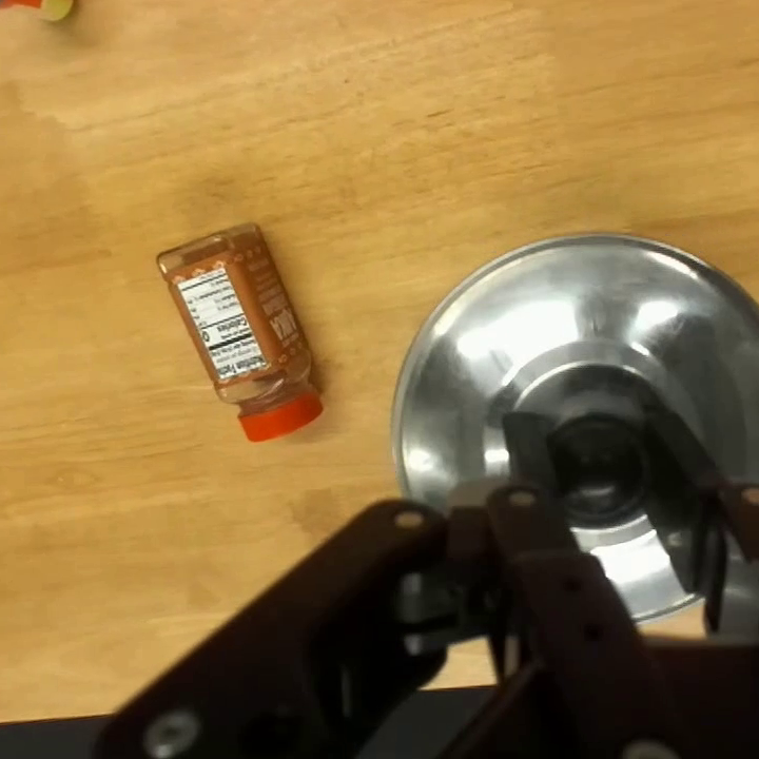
If the camera fired its flash, would the spice jar catch less of that light than the dark knob?
(a) no
(b) yes

(b)

A gripper starting at the camera moves straight at a fixed speed. Which of the spice jar or the dark knob takes less time to reach?
(a) the dark knob
(b) the spice jar

(a)

After trading the spots of the dark knob and the spice jar, which way would the dark knob have moved in the picture, right or left?
(a) left
(b) right

(a)

Someone meant to say 'the right one' of the spice jar and the dark knob, as the camera sees them, but said 'the left one' by mistake. Which did they intend, the dark knob or the spice jar?
(a) the spice jar
(b) the dark knob

(b)

